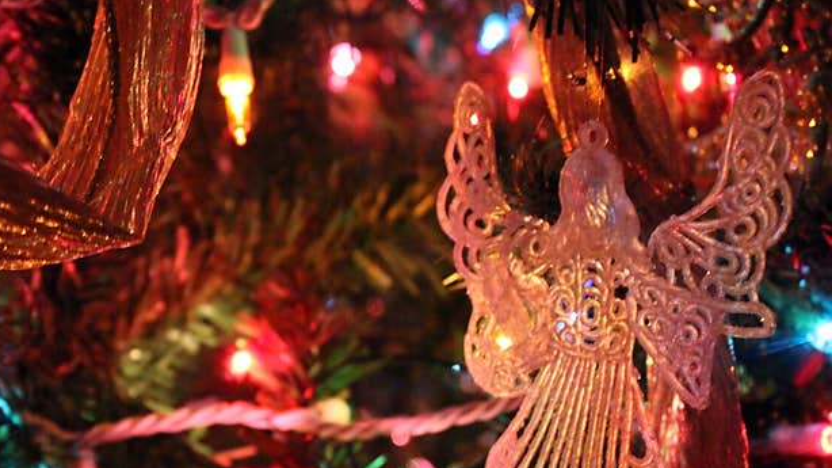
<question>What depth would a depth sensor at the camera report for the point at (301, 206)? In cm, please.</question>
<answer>59.8 centimetres</answer>
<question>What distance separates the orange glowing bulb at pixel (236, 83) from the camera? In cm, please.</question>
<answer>47.4 centimetres</answer>
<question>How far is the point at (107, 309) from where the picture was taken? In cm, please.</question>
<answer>55.6 centimetres</answer>
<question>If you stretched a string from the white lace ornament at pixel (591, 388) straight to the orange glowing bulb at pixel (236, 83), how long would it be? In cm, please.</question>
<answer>12.4 centimetres</answer>
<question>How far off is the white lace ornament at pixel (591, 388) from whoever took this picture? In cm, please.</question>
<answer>39.2 centimetres</answer>
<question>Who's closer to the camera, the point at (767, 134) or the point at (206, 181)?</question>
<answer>the point at (767, 134)</answer>
